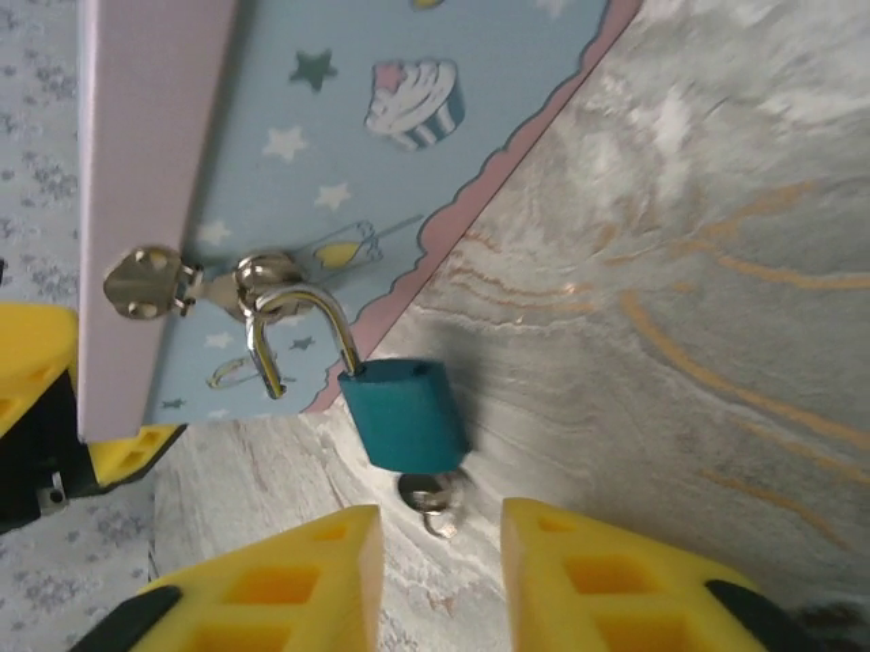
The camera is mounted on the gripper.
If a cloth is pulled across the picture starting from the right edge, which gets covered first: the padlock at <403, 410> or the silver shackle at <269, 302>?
the padlock

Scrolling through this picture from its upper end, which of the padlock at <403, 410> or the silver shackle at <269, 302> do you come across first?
the silver shackle

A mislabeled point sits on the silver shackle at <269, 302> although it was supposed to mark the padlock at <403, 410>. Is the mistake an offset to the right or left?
left

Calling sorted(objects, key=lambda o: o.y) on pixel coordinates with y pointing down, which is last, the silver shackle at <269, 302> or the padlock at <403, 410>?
the padlock

